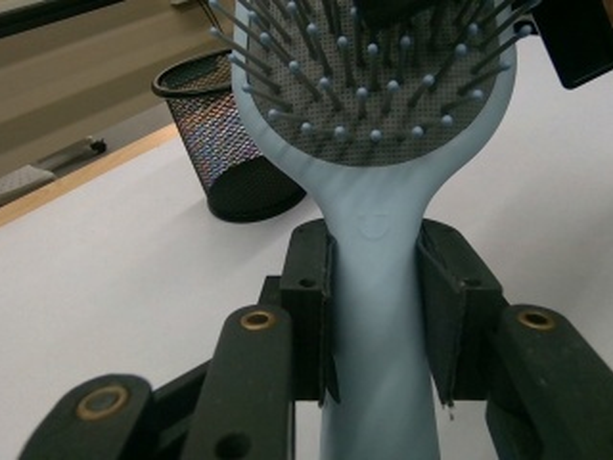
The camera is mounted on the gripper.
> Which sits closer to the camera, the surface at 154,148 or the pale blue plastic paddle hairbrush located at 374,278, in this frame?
Going with the pale blue plastic paddle hairbrush located at 374,278.
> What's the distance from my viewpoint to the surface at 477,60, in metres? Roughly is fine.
About 0.08 m from the camera.
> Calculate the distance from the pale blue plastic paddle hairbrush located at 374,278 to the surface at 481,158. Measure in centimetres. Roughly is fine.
They're about 26 cm apart.
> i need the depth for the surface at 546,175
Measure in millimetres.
About 273 mm.
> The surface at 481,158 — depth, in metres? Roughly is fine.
It's 0.30 m away.
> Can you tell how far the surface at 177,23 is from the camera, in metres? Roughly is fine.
About 1.38 m from the camera.
